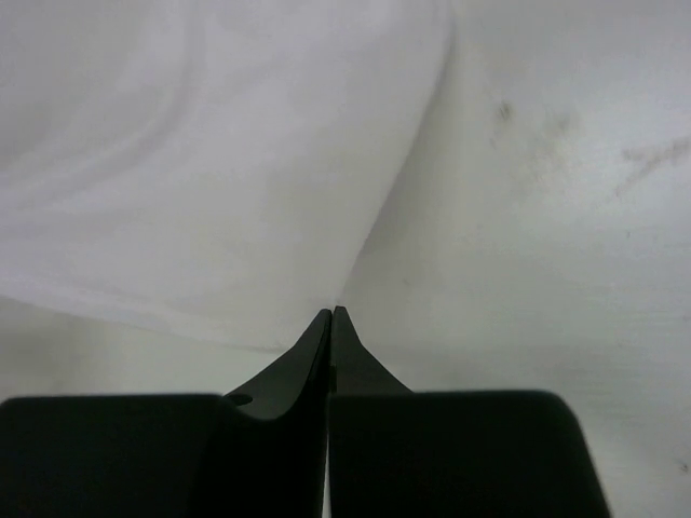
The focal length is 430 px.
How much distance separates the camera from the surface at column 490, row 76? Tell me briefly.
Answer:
Estimated at 9.6 inches.
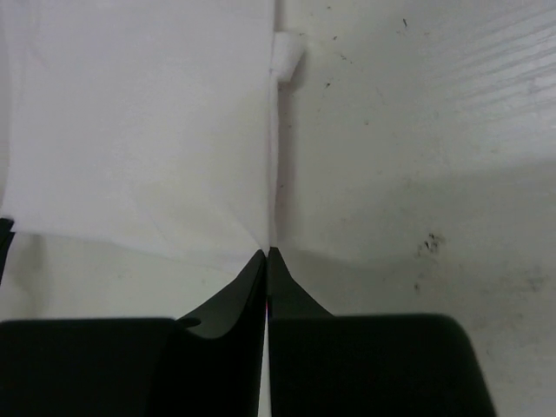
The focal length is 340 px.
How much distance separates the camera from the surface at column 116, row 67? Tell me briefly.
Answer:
Estimated at 8.9 inches.
